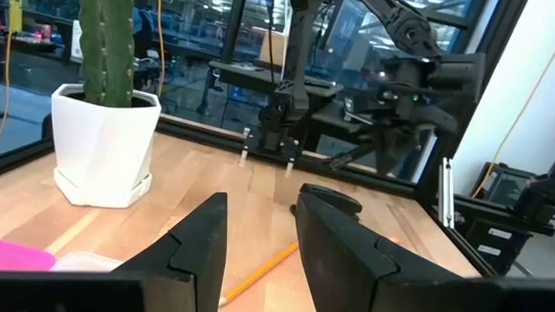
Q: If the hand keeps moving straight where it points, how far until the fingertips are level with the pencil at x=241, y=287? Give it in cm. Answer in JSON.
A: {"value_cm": 18.2}
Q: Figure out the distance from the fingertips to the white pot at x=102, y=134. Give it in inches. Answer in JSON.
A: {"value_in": 12.9}
